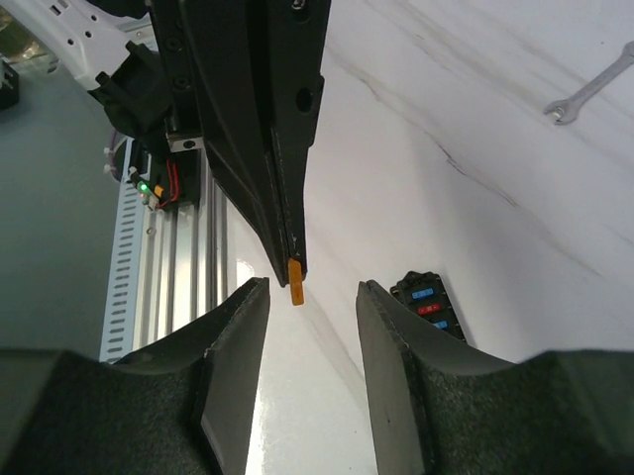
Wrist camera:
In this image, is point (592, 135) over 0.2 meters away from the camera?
Yes.

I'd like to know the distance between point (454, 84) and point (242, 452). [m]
Around 0.511 meters.

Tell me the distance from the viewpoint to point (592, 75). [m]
Around 0.461 meters.

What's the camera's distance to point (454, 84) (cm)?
Around 49.9 centimeters.

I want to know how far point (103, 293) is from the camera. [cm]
Around 47.5 centimeters.

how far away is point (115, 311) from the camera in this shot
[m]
Around 0.460 meters.

